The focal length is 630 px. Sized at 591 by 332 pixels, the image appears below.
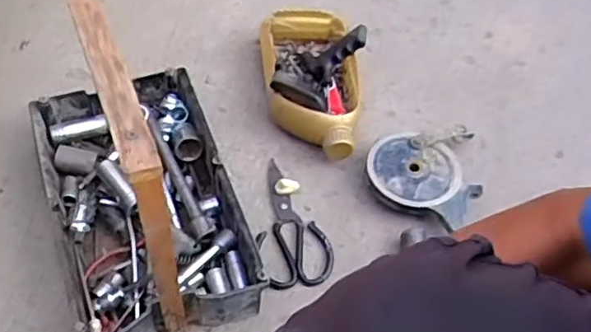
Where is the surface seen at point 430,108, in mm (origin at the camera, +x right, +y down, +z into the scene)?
(186, -78, 923)

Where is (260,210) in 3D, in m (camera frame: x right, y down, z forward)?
(-0.050, 0.061, 0.835)

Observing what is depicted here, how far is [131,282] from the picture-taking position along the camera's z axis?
724mm

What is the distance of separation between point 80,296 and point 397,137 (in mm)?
453

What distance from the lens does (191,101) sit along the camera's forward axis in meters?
0.852

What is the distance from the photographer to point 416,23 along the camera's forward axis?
3.340 feet

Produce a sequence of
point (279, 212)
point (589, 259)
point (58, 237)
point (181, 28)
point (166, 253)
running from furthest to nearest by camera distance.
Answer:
point (181, 28), point (279, 212), point (58, 237), point (166, 253), point (589, 259)

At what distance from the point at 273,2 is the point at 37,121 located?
42.4 cm

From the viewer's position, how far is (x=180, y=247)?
0.753 m

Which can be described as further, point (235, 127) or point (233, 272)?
point (235, 127)

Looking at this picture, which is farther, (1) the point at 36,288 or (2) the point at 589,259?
(1) the point at 36,288

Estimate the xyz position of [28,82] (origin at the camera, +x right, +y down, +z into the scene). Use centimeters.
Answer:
(-39.0, -11.9, 89.5)

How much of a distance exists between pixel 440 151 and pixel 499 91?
0.158 meters

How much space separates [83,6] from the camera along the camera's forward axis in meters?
0.518

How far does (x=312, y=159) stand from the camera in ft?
2.872

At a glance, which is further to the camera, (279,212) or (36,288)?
(279,212)

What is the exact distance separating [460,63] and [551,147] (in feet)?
0.590

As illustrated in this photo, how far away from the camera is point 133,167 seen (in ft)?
1.390

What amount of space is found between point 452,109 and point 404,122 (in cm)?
6.8

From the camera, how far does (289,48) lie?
3.168ft

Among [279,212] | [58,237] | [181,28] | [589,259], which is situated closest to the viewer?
[589,259]

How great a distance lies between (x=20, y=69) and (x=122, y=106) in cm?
53.6

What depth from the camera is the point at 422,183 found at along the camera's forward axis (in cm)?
82.2
